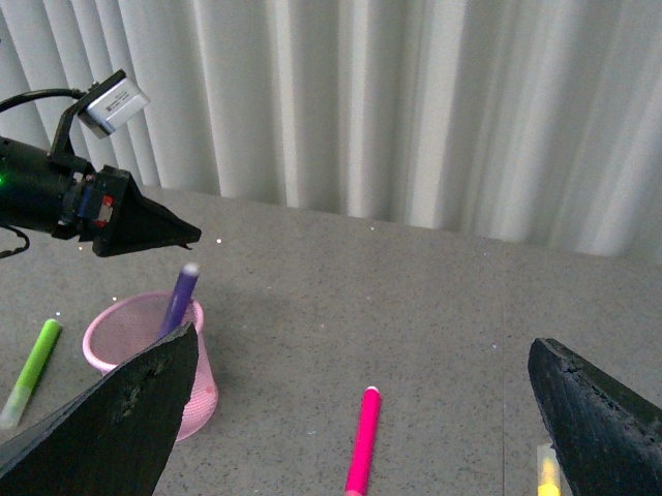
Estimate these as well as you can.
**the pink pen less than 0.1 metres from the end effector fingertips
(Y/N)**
N

